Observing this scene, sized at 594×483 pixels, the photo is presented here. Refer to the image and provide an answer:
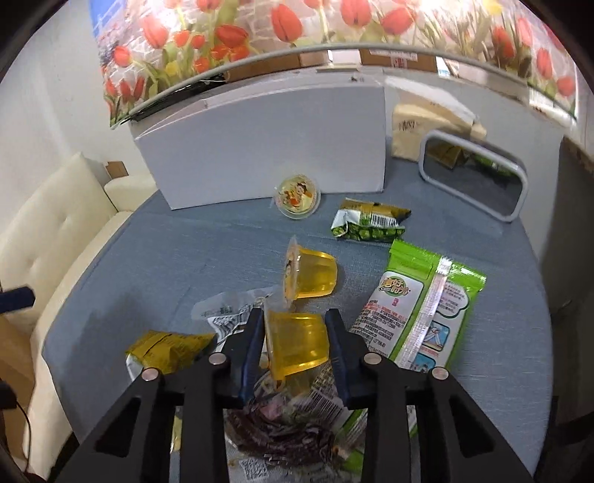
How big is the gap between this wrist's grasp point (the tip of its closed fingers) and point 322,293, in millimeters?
35

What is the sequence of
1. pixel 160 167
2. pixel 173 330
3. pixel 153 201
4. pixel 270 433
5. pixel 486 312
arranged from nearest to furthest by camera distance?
pixel 270 433
pixel 486 312
pixel 173 330
pixel 160 167
pixel 153 201

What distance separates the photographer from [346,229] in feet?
0.617

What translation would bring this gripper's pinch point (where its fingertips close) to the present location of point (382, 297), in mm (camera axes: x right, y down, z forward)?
(55, -11, 6)

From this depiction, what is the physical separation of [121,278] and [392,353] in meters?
0.282

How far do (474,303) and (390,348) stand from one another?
0.086 metres

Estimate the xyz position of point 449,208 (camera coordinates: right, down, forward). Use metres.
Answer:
(0.168, -0.052, 0.201)

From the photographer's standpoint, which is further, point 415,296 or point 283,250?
point 283,250

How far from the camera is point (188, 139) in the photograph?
20.7 cm

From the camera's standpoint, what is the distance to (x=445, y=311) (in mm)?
114

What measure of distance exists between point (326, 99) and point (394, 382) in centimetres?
20.9

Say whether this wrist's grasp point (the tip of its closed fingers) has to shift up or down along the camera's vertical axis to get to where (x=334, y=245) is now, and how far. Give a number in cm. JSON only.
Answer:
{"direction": "up", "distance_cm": 4.7}

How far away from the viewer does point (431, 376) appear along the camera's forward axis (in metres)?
0.063

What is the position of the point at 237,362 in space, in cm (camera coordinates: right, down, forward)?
(-2.1, 4.0, 7.7)

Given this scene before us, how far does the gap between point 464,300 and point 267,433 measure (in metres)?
0.143

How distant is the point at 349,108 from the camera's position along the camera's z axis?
0.557 ft

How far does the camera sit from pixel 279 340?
0.349ft

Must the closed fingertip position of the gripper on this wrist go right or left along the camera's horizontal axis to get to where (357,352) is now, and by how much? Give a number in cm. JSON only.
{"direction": "right", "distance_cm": 2.5}

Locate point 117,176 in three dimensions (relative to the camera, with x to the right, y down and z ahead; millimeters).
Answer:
(-994, -456, 953)

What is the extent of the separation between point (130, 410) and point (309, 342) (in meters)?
0.090

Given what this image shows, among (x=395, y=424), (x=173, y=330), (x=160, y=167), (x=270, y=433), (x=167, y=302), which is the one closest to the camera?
(x=395, y=424)

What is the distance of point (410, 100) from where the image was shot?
221mm

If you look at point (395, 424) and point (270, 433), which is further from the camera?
point (270, 433)

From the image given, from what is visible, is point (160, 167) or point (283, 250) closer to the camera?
point (283, 250)

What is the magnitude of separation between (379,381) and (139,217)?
14.98 inches

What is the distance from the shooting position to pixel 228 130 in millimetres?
198

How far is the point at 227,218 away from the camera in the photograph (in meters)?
0.248
